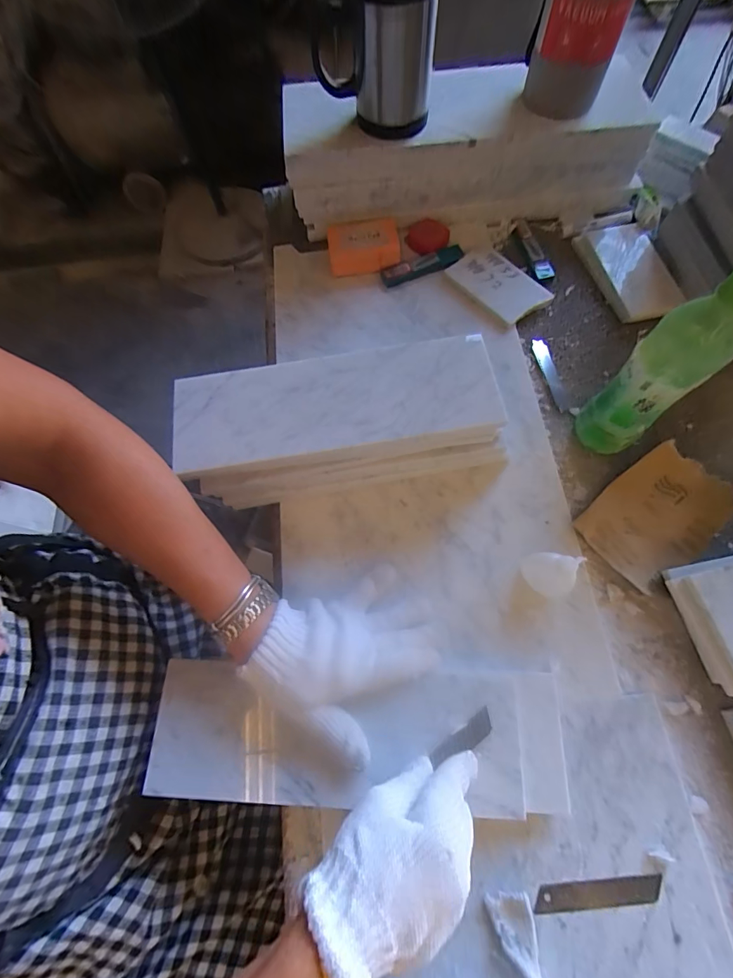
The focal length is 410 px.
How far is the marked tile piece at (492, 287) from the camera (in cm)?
51.6
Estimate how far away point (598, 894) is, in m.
0.318
